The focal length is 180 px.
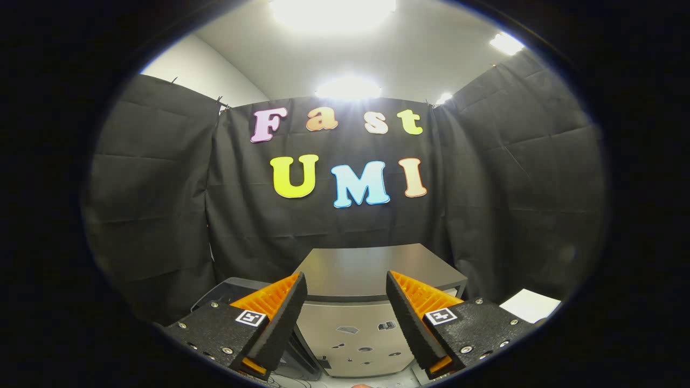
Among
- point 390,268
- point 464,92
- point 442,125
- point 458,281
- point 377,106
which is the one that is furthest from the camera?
point 377,106

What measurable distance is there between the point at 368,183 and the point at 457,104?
0.958 m

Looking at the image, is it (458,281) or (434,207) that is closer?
(458,281)

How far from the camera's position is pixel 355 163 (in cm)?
112.3

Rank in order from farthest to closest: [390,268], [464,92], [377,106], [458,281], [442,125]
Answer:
[377,106] → [442,125] → [464,92] → [390,268] → [458,281]

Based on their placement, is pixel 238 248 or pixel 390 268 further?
pixel 238 248

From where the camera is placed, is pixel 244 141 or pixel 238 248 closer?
pixel 238 248

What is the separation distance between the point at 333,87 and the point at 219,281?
10.323 feet

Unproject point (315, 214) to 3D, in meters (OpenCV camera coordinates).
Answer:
(-0.220, 0.099, 1.097)

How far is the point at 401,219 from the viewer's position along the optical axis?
1.076 m

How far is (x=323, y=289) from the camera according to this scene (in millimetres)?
312

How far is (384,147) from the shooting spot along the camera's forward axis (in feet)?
3.718

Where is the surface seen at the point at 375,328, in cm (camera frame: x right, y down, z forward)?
(5.9, 33.7, 29.8)

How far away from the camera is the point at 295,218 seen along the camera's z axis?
1.078m

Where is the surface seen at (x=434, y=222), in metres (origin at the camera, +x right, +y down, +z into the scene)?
(0.551, 0.160, 1.064)

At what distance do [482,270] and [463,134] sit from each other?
3.221ft

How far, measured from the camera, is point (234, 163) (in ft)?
3.256

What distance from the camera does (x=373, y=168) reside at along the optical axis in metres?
1.110

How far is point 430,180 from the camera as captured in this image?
1085 mm

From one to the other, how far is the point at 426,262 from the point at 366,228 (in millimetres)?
695

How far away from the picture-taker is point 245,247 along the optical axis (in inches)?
37.79

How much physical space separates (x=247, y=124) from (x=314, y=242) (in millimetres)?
1106

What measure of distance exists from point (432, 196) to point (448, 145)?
438 mm
